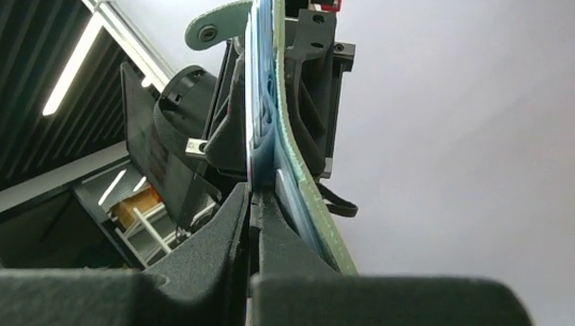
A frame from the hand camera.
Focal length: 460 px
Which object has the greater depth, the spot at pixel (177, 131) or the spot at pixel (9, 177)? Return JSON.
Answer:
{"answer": "spot at pixel (9, 177)"}
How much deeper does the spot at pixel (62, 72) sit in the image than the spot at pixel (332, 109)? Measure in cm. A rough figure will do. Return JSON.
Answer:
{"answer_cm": 311}
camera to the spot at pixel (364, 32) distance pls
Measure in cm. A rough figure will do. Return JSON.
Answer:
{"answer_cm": 60}
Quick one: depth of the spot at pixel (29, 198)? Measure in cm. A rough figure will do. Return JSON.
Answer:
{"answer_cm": 415}
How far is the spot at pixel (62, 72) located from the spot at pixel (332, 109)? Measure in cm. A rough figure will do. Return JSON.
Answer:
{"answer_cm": 361}
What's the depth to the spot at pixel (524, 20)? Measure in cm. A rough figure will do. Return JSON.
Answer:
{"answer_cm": 52}
